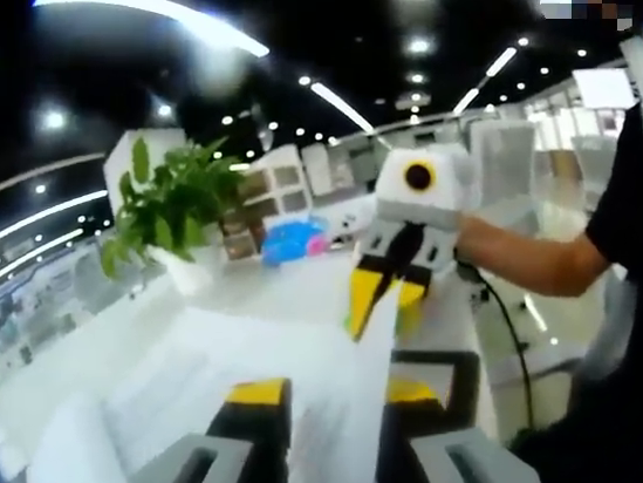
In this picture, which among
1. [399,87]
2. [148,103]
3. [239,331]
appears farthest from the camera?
[399,87]

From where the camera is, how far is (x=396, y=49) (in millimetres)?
2807

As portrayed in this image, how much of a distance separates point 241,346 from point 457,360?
19.8 centimetres

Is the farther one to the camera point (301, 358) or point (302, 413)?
point (301, 358)

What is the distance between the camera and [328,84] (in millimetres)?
3619

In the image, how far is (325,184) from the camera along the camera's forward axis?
510.3cm

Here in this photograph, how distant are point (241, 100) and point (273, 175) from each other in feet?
12.09

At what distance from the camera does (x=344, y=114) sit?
4.64 metres

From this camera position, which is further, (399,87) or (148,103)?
(399,87)

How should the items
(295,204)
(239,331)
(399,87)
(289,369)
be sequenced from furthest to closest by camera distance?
(399,87), (295,204), (239,331), (289,369)

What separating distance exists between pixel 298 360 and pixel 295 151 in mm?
595

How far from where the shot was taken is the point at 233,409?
7.5cm

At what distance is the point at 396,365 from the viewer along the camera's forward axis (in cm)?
15.1

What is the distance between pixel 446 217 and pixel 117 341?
55.0cm

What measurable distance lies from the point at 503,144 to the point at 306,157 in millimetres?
4731

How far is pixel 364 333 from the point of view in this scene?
0.586 ft

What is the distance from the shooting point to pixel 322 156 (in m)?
4.99

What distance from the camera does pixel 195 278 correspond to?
49.4cm

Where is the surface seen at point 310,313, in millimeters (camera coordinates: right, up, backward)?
(-12, -78, -266)

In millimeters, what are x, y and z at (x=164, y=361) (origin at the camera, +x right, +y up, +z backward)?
(-189, -138, -232)

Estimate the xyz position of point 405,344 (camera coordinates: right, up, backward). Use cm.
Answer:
(6.3, -7.6, -17.0)

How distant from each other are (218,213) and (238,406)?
0.46 metres

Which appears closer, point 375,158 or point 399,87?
point 399,87
